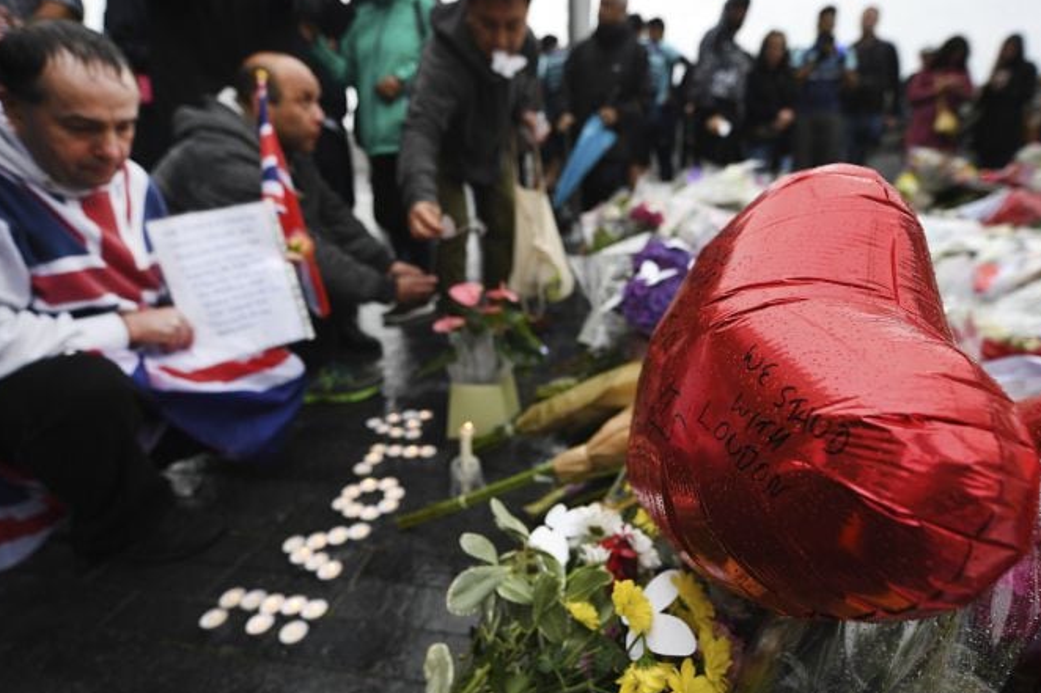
Q1. Estimate the distance from the camera to the red heart-shaped balloon seen at <829, 417>. [feet]
A1. 1.8 feet

Q2. Estimate depth: the dark trousers seen at <79, 445>. [feet]
A2. 4.8 feet

Q3. What distance separates the black shoe seen at <176, 536> from the camera? [feet]
A3. 5.2 feet

Q4. At what distance from the camera does point <853, 467> appear? [feet]
A4. 1.7 feet

Q5. Work out how far point <996, 520> is from the camera's viewpoint. [feet]
A5. 1.7 feet

Q6. what is distance of point <222, 142> to the camera
[feet]
A6. 6.3 feet

